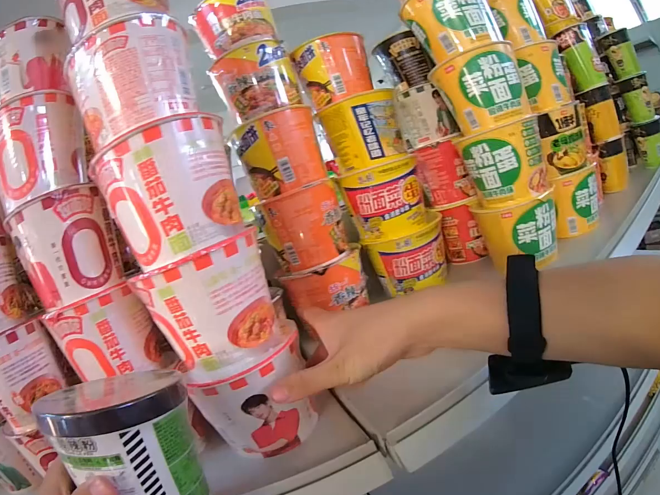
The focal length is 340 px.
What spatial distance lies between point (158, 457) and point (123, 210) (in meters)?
0.189

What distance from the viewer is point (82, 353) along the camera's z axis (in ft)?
0.863

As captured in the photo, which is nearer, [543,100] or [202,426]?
[202,426]

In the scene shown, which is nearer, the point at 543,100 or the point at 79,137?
the point at 79,137

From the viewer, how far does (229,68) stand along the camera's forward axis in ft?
1.390

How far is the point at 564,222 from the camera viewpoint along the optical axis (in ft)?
1.589

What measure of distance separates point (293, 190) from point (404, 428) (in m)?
0.329

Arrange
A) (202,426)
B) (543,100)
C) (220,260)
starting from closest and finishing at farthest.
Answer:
(220,260) < (202,426) < (543,100)

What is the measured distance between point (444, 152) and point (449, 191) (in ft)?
0.237

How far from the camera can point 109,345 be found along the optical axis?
0.877 feet

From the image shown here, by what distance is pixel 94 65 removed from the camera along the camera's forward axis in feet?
0.658

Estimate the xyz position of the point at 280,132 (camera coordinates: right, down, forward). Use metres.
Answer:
(-0.066, -0.155, 0.441)

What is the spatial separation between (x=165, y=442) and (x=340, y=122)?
45.8cm

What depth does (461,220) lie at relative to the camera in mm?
569

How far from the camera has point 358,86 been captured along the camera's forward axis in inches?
19.15

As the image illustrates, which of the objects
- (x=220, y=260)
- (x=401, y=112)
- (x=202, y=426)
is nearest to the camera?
(x=220, y=260)

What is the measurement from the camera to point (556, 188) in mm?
485

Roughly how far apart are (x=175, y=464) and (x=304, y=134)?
427 mm

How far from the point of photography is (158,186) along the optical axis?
23.0 centimetres

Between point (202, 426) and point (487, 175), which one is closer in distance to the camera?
point (202, 426)

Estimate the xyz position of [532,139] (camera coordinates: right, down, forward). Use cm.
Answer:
(28.6, -14.3, 39.6)

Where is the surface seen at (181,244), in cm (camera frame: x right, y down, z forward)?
(-11.3, -0.1, 24.2)

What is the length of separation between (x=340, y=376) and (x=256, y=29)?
18.44 inches
